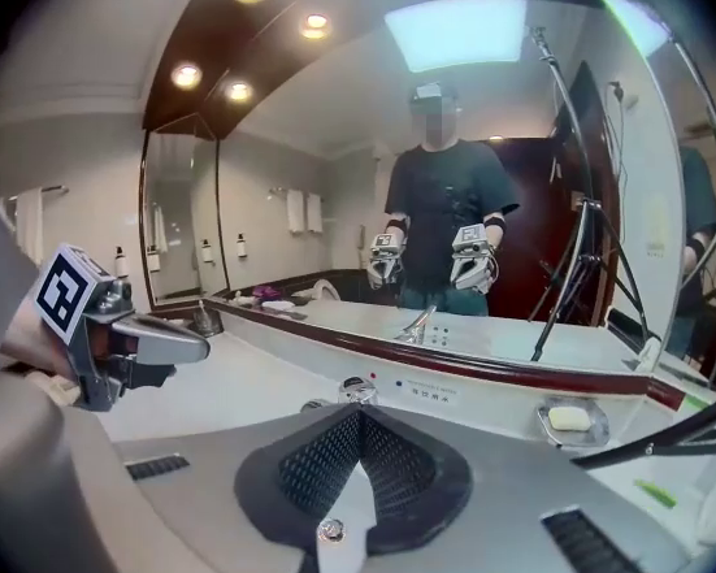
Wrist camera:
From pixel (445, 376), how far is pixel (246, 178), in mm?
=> 1785 mm.
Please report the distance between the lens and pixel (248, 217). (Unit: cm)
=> 139.4 cm.
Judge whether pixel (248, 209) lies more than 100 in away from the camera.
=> No.
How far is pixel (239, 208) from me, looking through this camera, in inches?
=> 52.2 in.
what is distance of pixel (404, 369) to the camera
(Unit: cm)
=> 30.7 cm.
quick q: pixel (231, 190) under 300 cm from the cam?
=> Yes.
